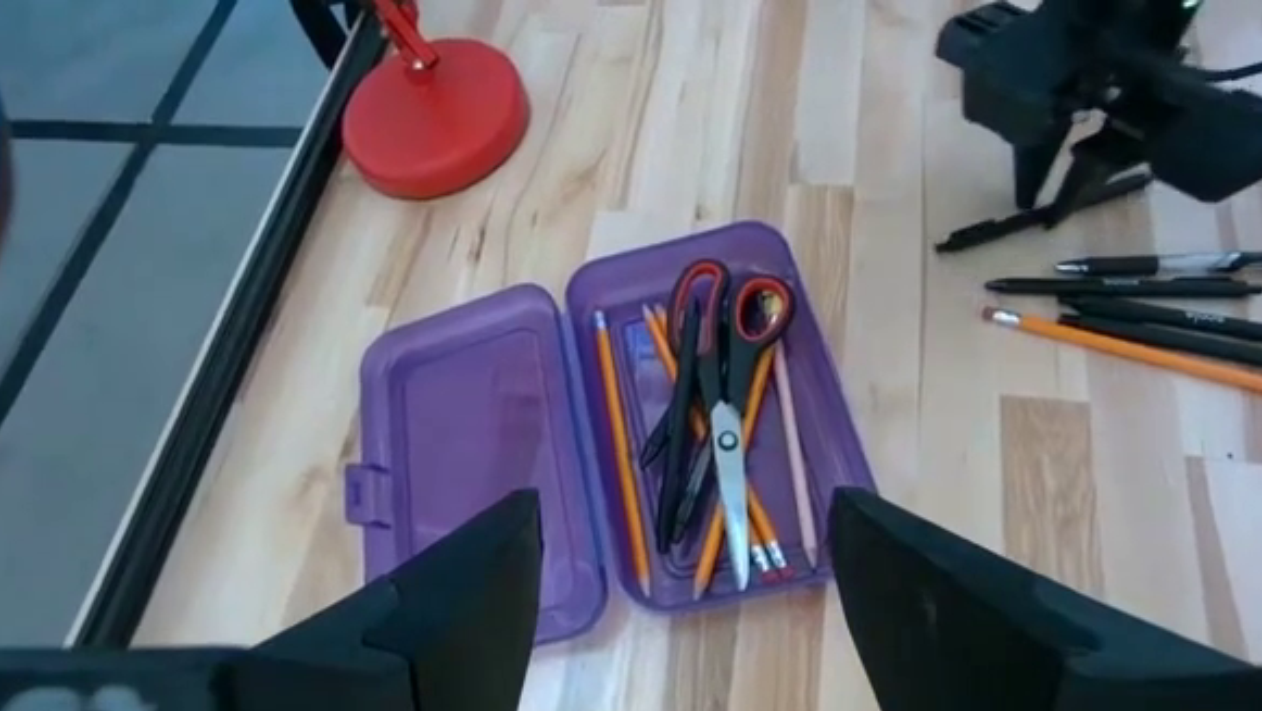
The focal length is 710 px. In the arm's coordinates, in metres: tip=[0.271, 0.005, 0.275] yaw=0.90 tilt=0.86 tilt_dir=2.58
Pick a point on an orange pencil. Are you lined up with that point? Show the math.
Orange pencil: pixel (1210, 370)
Spot straight below the gripper: (724, 701)
Offset right in the image ≈ 0.275 m
Offset up in the image ≈ 0.158 m
Image right, in the arm's axes = (cos(yaw), sin(yaw)) = (cos(0.90), sin(0.90)) = (0.622, 0.783)
Image up, in the arm's axes = (-sin(yaw), cos(yaw)) = (-0.783, 0.622)
Move = offset right · image right + offset up · image up = 0.275 · (0.622, 0.783) + 0.158 · (-0.783, 0.622) = (0.047, 0.314) m
Goal = tip + move = (0.271, 0.005) + (0.047, 0.314) = (0.318, 0.319) m
Distance to move = √(0.047² + 0.314²) = 0.317 m
Lined up (within 0.02 m)? 0.317 ≥ 0.02, so no
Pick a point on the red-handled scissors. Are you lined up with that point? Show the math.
Red-handled scissors: pixel (746, 316)
Spot straight below the gripper: (724, 701)
Offset right in the image ≈ 0.027 m
Offset up in the image ≈ 0.207 m
Image right, in the arm's axes = (cos(yaw), sin(yaw)) = (cos(0.90), sin(0.90)) = (0.622, 0.783)
Image up, in the arm's axes = (-sin(yaw), cos(yaw)) = (-0.783, 0.622)
Move = offset right · image right + offset up · image up = 0.027 · (0.622, 0.783) + 0.207 · (-0.783, 0.622) = (-0.145, 0.150) m
Goal = tip + move = (0.271, 0.005) + (-0.145, 0.150) = (0.126, 0.155) m
Distance to move = √((-0.145)² + 0.150²) = 0.209 m
Lined up (within 0.02 m)? 0.209 ≥ 0.02, so no
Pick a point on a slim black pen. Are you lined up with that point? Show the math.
Slim black pen: pixel (1108, 307)
Spot straight below the gripper: (724, 701)
Offset right in the image ≈ 0.235 m
Offset up in the image ≈ 0.202 m
Image right, in the arm's axes = (cos(yaw), sin(yaw)) = (cos(0.90), sin(0.90)) = (0.622, 0.783)
Image up, in the arm's axes = (-sin(yaw), cos(yaw)) = (-0.783, 0.622)
Move = offset right · image right + offset up · image up = 0.235 · (0.622, 0.783) + 0.202 · (-0.783, 0.622) = (-0.012, 0.310) m
Goal = tip + move = (0.271, 0.005) + (-0.012, 0.310) = (0.259, 0.315) m
Distance to move = √((-0.012)² + 0.310²) = 0.310 m
Lined up (within 0.02 m)? 0.310 ≥ 0.02, so no
